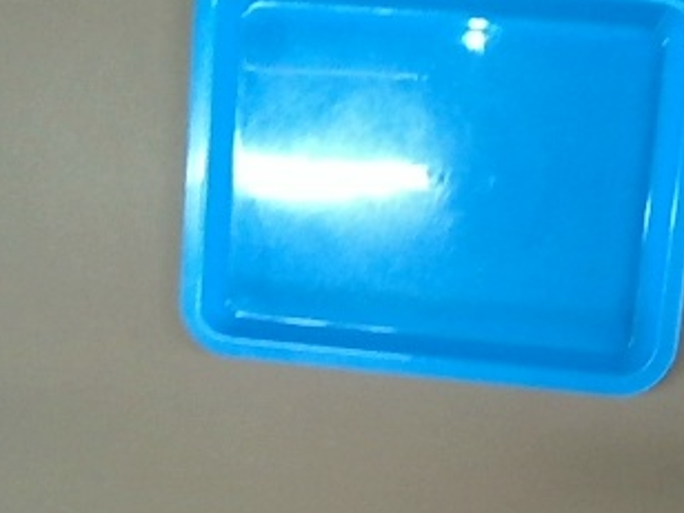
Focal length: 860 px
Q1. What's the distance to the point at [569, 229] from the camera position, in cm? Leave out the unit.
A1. 57.2

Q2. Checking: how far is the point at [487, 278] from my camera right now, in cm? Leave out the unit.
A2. 58.4

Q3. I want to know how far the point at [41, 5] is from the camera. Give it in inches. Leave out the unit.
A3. 25.2

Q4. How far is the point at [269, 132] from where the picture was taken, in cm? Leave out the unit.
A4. 61.1

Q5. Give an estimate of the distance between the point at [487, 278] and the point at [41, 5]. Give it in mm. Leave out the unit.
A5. 360

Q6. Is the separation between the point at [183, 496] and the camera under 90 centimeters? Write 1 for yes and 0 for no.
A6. 1

